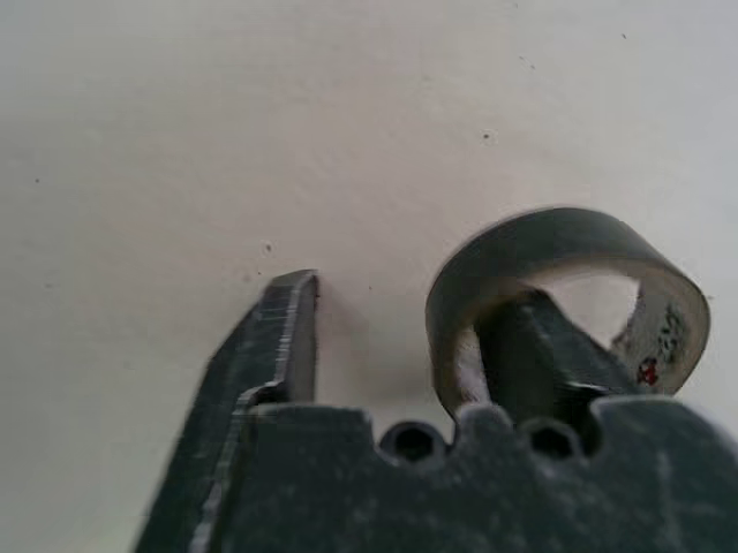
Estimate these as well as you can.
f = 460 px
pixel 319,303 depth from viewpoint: 11 cm
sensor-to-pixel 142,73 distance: 10 cm
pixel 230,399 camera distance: 6 cm
